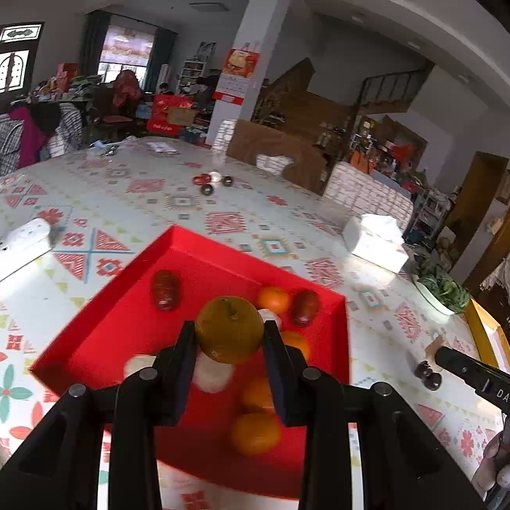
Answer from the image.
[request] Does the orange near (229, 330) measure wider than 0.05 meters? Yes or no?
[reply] no
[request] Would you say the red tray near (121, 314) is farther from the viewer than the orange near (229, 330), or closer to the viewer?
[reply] farther
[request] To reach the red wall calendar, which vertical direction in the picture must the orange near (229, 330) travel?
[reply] up
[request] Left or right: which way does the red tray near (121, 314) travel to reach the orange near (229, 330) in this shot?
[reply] right
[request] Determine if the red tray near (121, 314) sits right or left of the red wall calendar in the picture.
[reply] left
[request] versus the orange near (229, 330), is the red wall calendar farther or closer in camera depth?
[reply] farther
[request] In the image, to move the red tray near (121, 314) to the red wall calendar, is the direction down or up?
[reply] up
